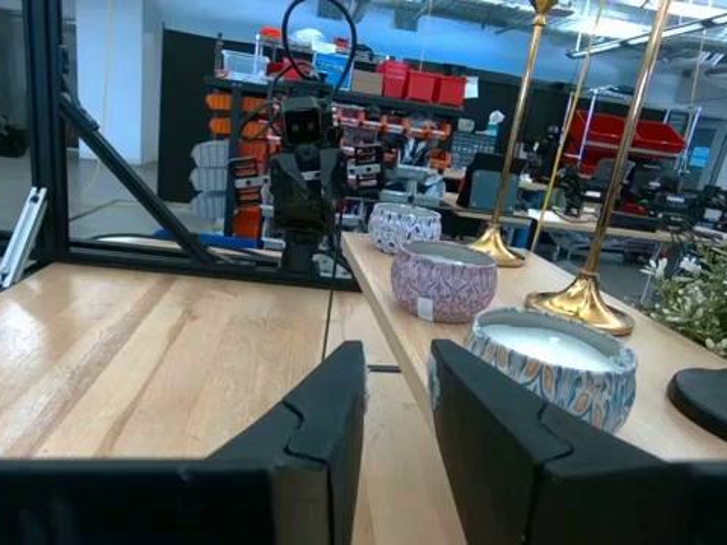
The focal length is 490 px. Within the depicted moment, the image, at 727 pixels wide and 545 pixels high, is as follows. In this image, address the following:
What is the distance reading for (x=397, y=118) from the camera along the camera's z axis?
7.549 feet

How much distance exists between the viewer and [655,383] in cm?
24.5

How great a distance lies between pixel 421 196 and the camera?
2328 millimetres

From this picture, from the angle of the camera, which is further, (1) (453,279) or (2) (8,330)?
(2) (8,330)

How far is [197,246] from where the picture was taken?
0.72 meters

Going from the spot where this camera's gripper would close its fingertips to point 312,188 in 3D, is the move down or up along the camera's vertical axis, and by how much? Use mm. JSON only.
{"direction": "up", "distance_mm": 118}

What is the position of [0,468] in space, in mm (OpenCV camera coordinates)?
(-26, 14, 34)

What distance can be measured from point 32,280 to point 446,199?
2.03 metres

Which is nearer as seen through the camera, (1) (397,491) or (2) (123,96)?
(1) (397,491)

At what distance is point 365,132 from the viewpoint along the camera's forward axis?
7.595 feet

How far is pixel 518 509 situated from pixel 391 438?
37.0 cm

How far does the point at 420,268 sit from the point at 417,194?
6.866 ft

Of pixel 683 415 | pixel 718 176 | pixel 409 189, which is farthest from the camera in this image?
pixel 718 176

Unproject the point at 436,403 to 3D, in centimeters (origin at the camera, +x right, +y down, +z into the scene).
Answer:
(1.4, 2.6, 9.7)

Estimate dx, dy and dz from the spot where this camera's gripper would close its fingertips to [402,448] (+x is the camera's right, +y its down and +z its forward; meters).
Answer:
(0.025, 0.127, 0.295)

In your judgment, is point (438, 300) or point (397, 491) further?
point (397, 491)

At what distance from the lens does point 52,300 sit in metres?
0.58

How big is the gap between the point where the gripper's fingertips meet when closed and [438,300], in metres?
0.17

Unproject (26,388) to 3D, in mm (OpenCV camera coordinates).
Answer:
(-290, 100, 407)

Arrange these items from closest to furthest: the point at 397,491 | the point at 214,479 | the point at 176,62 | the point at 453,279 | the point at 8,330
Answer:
the point at 214,479, the point at 453,279, the point at 397,491, the point at 8,330, the point at 176,62

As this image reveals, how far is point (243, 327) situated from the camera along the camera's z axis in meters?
0.58

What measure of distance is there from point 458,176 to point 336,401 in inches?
98.28

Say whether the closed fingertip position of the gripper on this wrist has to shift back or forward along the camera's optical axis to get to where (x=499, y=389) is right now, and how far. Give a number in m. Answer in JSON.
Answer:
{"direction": "back", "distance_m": 0.030}

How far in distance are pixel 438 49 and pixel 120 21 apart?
261.7cm

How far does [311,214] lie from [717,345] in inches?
20.52

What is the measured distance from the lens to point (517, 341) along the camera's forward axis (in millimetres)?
182

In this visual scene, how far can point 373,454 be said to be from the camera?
1.289ft
